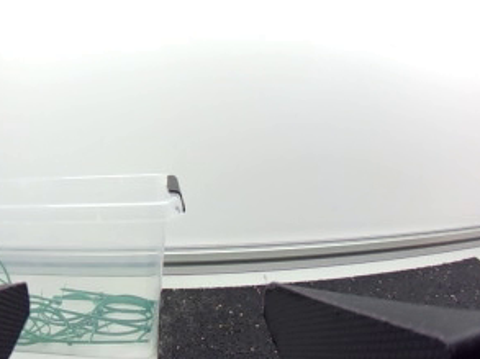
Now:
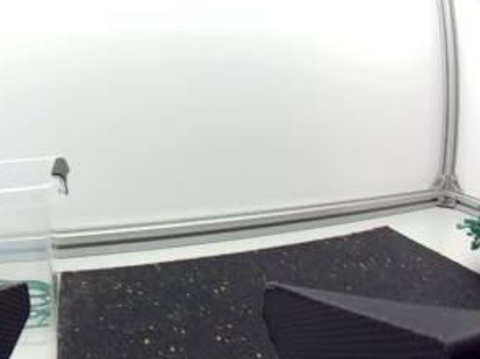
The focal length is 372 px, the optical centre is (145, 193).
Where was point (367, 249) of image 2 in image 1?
[458, 281]
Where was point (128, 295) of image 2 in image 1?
[229, 316]
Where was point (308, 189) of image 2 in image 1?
[403, 216]
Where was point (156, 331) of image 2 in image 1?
[258, 353]
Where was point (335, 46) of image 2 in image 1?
[430, 70]
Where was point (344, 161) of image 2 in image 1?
[438, 189]
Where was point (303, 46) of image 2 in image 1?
[401, 70]
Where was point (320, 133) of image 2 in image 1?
[416, 160]
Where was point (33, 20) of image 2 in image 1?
[138, 36]
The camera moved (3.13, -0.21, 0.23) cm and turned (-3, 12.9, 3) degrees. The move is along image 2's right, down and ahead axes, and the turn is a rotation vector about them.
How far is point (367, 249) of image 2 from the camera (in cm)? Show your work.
Same point in image 1: (458, 281)
Lens distortion: too large to triangulate
Estimated depth ≈ 52.7 cm
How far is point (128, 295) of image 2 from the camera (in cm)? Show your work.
Same point in image 1: (229, 316)
Lens distortion: too large to triangulate
Estimated depth ≈ 44.8 cm
